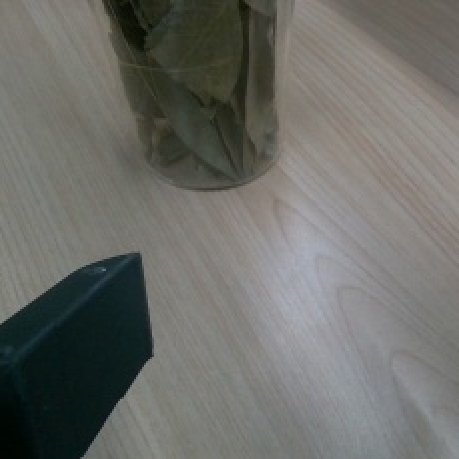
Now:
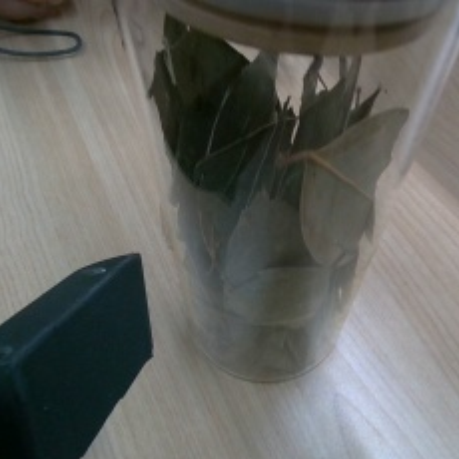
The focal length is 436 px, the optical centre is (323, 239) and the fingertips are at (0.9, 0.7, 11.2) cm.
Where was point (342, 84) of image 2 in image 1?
out of view
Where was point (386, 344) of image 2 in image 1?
[326, 162]
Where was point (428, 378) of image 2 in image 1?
[367, 188]
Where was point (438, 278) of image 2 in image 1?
[379, 115]
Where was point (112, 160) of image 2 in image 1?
[57, 26]
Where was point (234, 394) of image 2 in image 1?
[177, 201]
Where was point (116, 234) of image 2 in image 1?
[61, 81]
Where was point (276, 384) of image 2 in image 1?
[217, 191]
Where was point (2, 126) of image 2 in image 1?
out of view
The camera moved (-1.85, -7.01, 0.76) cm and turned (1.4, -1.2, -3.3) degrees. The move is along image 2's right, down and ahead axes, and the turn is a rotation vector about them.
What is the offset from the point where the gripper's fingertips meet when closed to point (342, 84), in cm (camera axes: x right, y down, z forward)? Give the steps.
In image 1: out of view, so can't triangulate
Estimated depth ≈ 8.9 cm
Right of the camera = (x − centre x) × depth / focal length = (342 − 323) × 8.9 / 436 = 0.4 cm
Down from the camera = (y − centre y) × depth / focal length = (84 − 239) × 8.9 / 436 = -3.2 cm
Offset = (right, down, depth) − fingertips = (0.4, -3.2, 8.9) − (0.9, 0.7, 11.2) = (-0.5, -3.9, -2.3) cm
If I closed now, would that point be between the fingertips? no
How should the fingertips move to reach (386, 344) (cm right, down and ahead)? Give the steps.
In image 1: (326, 162)
Lens distortion: small
Without the rotation = (326, 162) rotated by (-1.4, 1.2, 3.3) degrees = (339, 173)
Parallax in y = 173 − 344 = -171 px
Pixels from centre = 173 − 239 = -66 px
Depth = (focal length × move down − pixels from centre × move ahead) / parallax = (436 × (-7.01) − (-66) × 0.76) / (-171) = (-3056.36 − (-50.16)) / (-171) = -3006.2 / (-171) = 17.6 cm
Right of the camera = (x − centre x) × depth / focal length = (386 − 323) × 17.6 / 436 = 2.5 cm
Down from the camera = (y − centre y) × depth / focal length = (344 − 239) × 17.6 / 436 = 4.2 cm
Offset = (right, down, depth) − fingertips = (2.5, 4.2, 17.6) − (0.9, 0.7, 11.2) = (1.6, 3.5, 6.4) cm
If I closed now, would that point be between the fingertips? no
